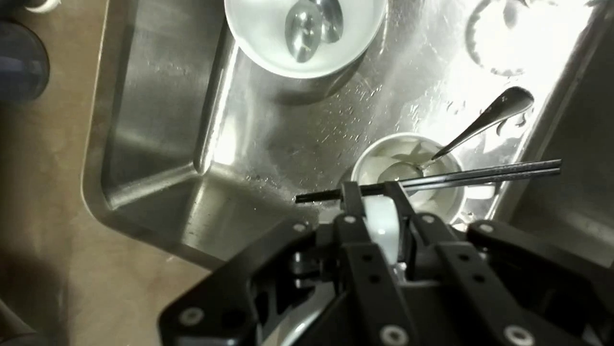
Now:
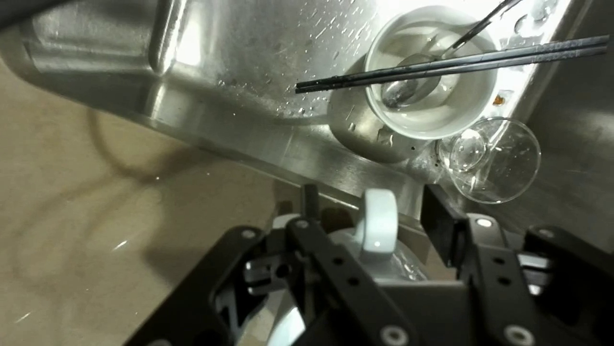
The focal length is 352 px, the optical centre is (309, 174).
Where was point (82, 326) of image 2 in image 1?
out of view
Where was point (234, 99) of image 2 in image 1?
[258, 191]
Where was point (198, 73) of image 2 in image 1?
[231, 170]
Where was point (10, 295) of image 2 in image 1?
out of view
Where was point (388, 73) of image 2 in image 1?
[370, 189]
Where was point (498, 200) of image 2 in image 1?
hidden
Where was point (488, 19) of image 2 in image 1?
[450, 146]
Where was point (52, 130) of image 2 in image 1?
[118, 255]
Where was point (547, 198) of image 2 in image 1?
hidden
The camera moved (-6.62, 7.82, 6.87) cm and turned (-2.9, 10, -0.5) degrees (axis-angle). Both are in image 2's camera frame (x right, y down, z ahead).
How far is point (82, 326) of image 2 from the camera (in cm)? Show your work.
Same point in image 1: out of view, so can't triangulate
Estimated depth ≈ 23.2 cm
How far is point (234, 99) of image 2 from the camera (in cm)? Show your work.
Same point in image 1: (258, 191)
Lens distortion: small
Without the rotation = (258, 191) rotated by (2.9, -10, 0.5) degrees = (193, 173)
Disparity in y = 173 - 99 = 74 px
Pixels from centre = 173 - 174 = -1 px
Depth = (focal length · move down - pixels from centre · move ahead) / disparity = (352 · 7.82 - (-1) · 6.87) / 74 = (2752.64 - (-6.87)) / 74 = 2759.51 / 74 = 37.3 cm
